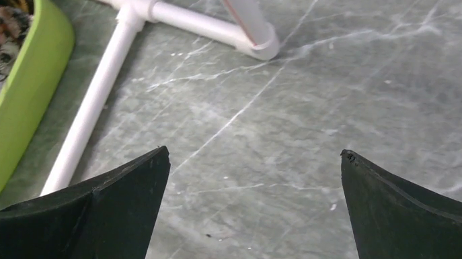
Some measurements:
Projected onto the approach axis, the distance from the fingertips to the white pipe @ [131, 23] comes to 27 centimetres.
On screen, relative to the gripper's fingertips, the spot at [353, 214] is lower.
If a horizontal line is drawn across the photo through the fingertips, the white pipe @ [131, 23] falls above it.
